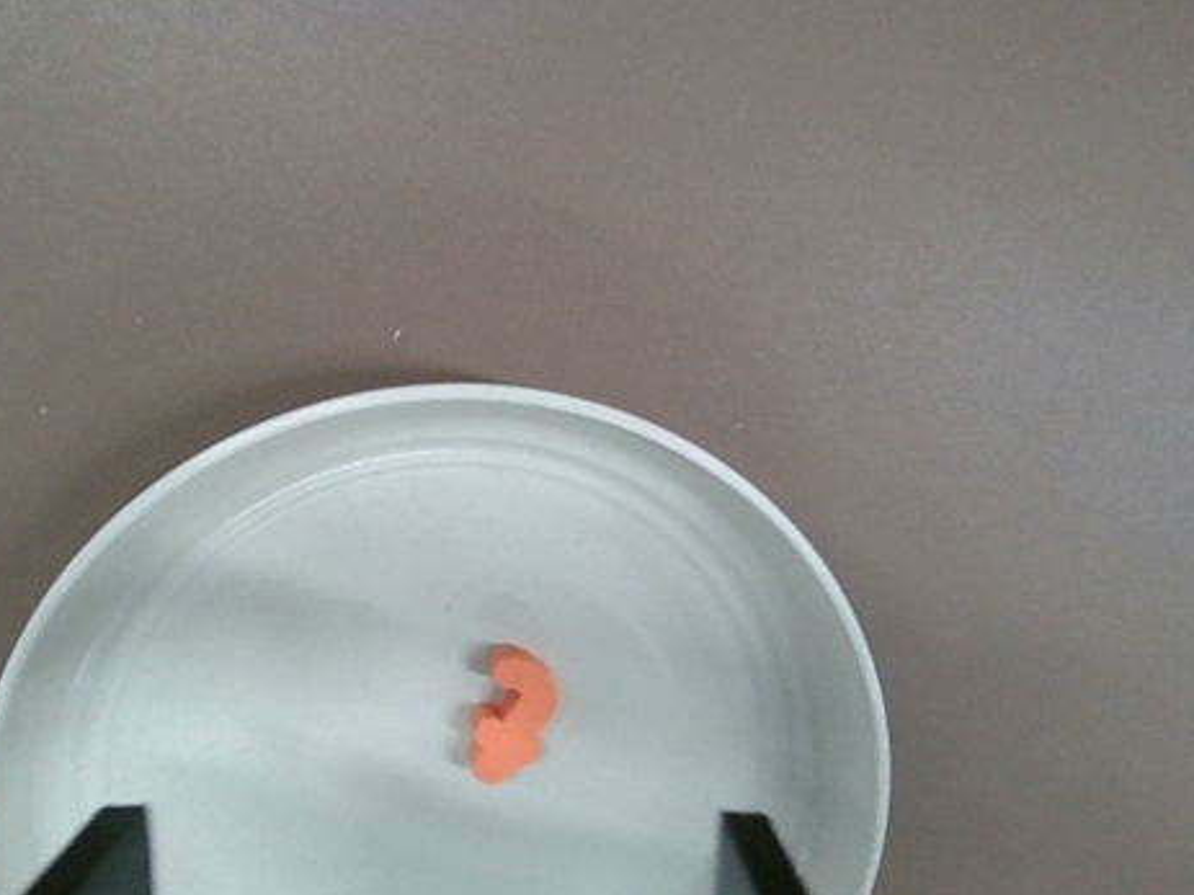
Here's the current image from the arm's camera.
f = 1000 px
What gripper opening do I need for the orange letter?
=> ~1.8 centimetres
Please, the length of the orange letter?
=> ~3.2 centimetres
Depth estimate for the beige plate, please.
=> ~21.6 centimetres
